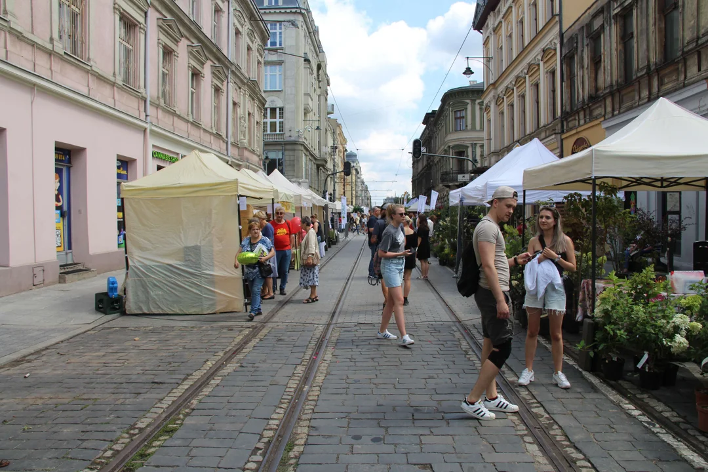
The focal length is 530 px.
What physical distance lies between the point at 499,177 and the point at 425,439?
29.6 feet

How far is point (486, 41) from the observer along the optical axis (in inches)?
1328

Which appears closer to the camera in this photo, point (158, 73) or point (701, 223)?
point (701, 223)

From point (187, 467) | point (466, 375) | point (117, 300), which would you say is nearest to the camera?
point (187, 467)

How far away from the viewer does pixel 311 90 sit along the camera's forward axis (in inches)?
2066

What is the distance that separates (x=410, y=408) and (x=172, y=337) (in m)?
4.14

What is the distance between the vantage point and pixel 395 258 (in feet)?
22.9

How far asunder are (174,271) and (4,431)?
16.5 feet

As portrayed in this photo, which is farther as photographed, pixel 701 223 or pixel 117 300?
pixel 701 223

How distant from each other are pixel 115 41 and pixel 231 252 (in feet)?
28.6

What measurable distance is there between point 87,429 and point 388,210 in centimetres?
428

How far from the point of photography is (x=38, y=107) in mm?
11047

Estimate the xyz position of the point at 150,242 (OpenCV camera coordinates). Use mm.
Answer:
(-3464, 117, 9078)

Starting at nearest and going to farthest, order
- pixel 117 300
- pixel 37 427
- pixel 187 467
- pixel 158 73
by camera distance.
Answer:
pixel 187 467 < pixel 37 427 < pixel 117 300 < pixel 158 73

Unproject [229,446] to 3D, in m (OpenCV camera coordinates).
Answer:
(-0.88, 1.49, 3.78)

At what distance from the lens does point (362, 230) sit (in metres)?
62.8

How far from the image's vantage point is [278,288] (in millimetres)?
12297

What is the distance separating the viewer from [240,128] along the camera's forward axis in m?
27.5

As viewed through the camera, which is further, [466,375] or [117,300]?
[117,300]

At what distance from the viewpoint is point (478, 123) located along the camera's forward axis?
5294 centimetres

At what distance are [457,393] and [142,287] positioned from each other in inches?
244

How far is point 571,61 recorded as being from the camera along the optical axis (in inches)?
810

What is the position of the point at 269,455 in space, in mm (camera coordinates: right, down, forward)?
(-574, 1493, 3633)
